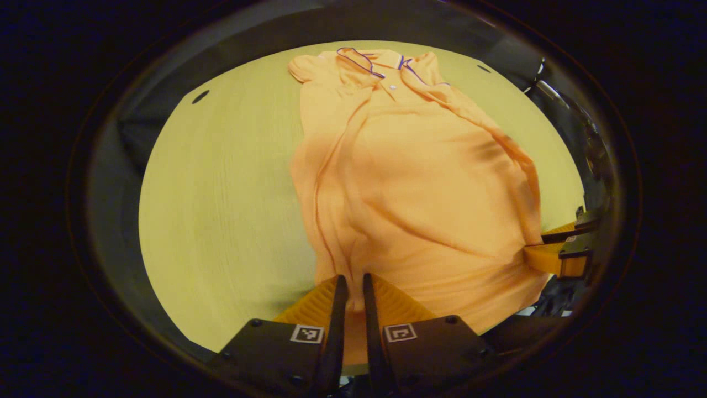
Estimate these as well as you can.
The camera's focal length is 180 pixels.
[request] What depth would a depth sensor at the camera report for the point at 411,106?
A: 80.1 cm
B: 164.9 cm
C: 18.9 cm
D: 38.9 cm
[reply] C
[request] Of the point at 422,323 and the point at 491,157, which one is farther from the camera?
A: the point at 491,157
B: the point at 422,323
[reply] A
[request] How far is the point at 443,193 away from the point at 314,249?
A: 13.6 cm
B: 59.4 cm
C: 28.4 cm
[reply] A
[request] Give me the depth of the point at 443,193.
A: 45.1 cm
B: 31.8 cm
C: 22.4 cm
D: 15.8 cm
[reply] D
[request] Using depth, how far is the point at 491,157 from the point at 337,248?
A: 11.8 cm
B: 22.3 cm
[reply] B
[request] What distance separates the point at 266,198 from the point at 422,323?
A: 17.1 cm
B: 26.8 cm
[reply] A
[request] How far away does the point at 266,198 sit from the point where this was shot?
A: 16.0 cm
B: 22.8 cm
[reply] A
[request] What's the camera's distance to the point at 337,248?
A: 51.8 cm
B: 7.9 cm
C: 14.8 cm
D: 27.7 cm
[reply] C
